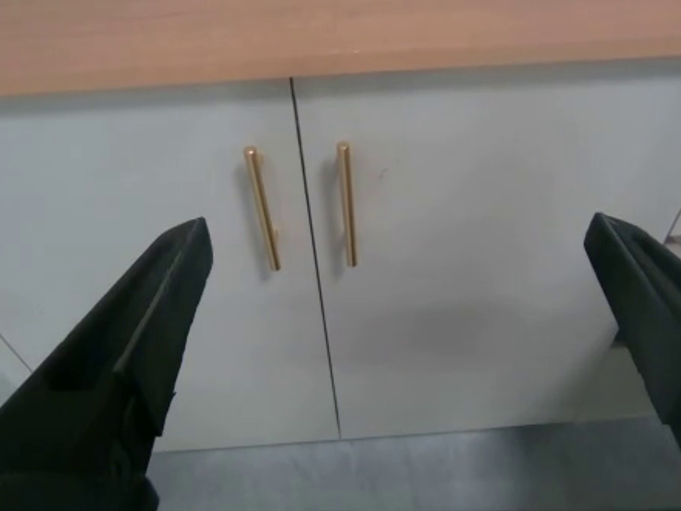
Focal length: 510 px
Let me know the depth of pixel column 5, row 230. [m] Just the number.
0.492
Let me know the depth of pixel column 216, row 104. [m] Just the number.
0.415
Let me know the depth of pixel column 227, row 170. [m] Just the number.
0.461
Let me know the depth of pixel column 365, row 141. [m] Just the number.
0.448
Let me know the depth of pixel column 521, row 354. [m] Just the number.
0.711
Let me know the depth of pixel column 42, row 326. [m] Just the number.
0.593
